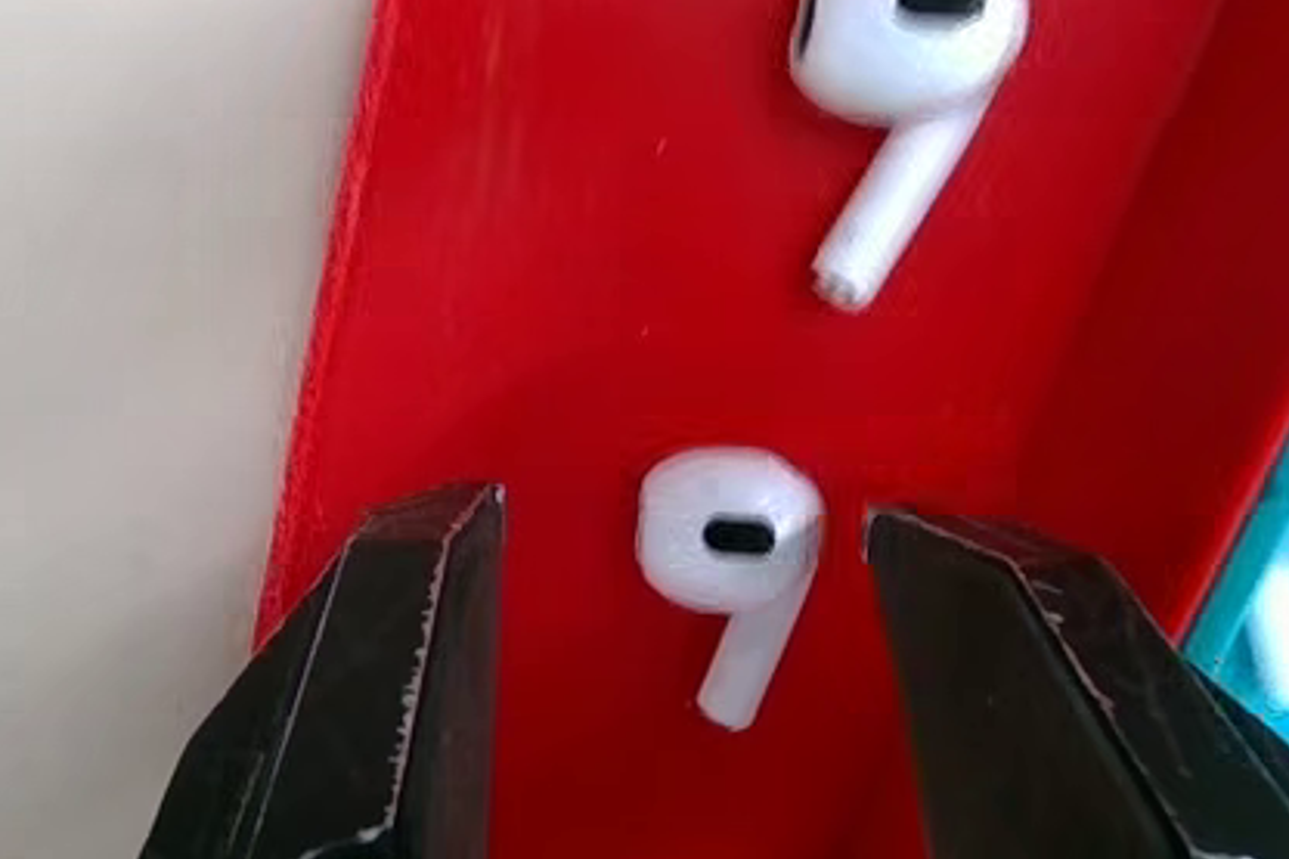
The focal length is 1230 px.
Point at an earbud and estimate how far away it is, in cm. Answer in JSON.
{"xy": [912, 7], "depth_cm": 9.5}
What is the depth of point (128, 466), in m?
0.114
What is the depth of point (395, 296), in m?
0.109
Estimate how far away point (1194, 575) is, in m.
0.086
